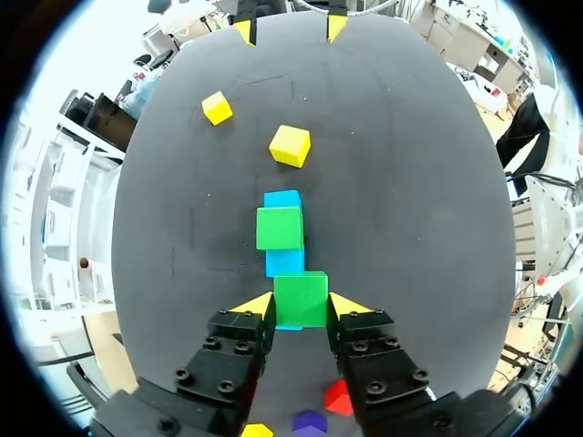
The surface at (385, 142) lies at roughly 19.4 centimeters from the camera.
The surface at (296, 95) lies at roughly 21.7 centimeters from the camera.
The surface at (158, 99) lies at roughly 26.3 centimeters from the camera.
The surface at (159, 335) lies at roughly 18.3 centimeters from the camera.
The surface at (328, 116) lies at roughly 20.7 centimeters from the camera.
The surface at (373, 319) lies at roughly 7.7 centimeters from the camera.
